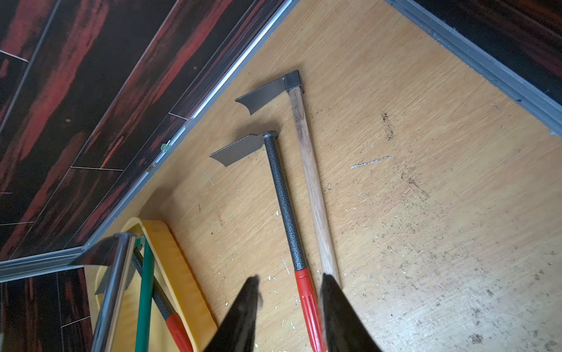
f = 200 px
> Does the gripper undershoot the wooden-handled hoe at pixel (310, 170) with its fingertips when it advances 5.9 in in its pointing direction?
[A] No
[B] Yes
[B] Yes
> Does a forward move of 7 in take the gripper's fingertips past the black speckled hoe at pixel (282, 195)?
[A] No
[B] Yes
[A] No
> Is the gripper to the left or right of the wooden-handled hoe at pixel (310, 170) in the image?
[A] right
[B] left
[B] left
